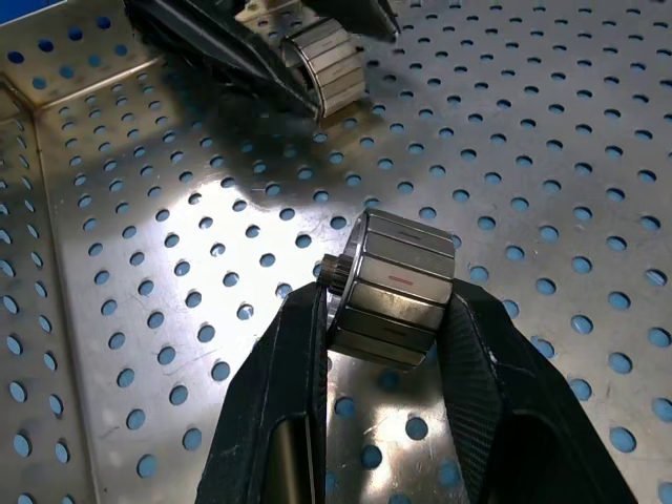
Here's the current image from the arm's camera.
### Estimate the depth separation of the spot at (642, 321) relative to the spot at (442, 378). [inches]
1.2 in

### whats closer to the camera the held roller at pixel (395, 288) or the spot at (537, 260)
The held roller at pixel (395, 288)

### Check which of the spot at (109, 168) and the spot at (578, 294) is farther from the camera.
The spot at (109, 168)

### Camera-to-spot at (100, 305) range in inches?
5.8 in

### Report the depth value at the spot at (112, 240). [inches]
6.3 in

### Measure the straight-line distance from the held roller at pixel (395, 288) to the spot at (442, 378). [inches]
0.9 in

